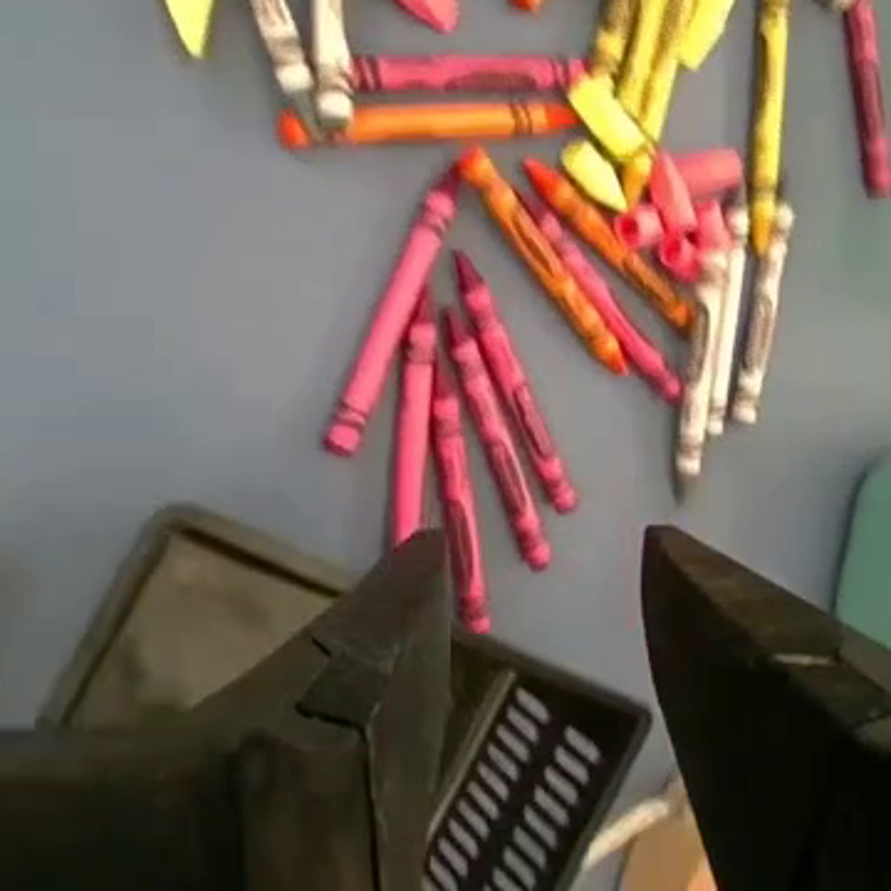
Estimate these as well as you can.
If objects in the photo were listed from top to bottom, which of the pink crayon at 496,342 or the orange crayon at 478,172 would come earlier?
the orange crayon

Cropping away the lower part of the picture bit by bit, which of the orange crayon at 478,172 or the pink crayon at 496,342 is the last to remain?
the orange crayon

